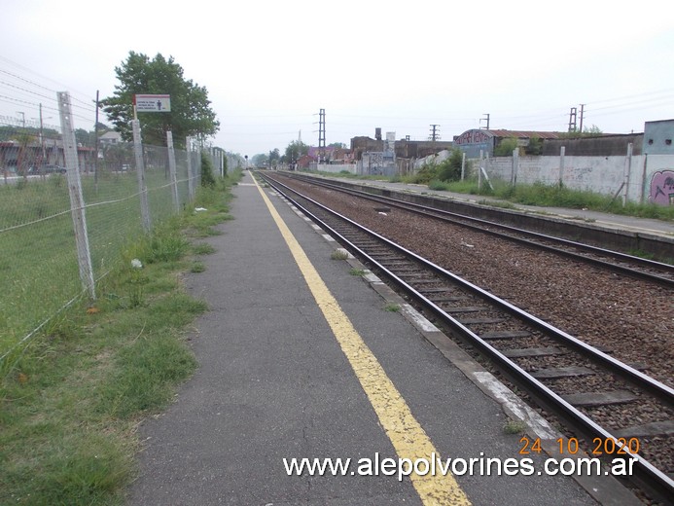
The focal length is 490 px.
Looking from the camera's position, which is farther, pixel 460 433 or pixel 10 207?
pixel 10 207

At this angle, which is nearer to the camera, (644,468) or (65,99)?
(644,468)

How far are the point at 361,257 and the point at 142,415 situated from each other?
6050 mm

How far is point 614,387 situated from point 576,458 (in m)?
1.28

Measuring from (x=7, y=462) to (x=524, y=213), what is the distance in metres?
14.7

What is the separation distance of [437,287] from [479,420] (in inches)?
147

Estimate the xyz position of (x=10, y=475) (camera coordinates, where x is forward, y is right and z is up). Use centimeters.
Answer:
(249, -167, -114)

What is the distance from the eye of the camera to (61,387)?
11.4 ft

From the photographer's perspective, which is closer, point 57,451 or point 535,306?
point 57,451

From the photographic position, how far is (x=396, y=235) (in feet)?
39.4

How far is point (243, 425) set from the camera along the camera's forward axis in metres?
3.05

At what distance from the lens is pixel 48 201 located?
4996 mm

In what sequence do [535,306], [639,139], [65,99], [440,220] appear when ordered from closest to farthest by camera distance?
1. [65,99]
2. [535,306]
3. [440,220]
4. [639,139]

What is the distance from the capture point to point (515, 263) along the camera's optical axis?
28.5 feet

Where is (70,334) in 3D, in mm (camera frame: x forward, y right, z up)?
(4414, -2421, -738)

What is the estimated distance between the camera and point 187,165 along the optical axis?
16.0 m

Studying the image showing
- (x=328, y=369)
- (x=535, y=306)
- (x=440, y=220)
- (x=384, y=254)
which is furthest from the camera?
(x=440, y=220)

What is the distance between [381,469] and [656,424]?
74.7 inches

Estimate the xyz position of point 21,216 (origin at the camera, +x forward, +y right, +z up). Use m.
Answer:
(4.68, -3.03, 0.35)

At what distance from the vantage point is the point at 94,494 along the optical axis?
7.67 feet

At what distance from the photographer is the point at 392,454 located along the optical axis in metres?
2.76

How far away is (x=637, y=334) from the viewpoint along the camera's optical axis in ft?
16.3

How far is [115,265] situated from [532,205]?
16.6m
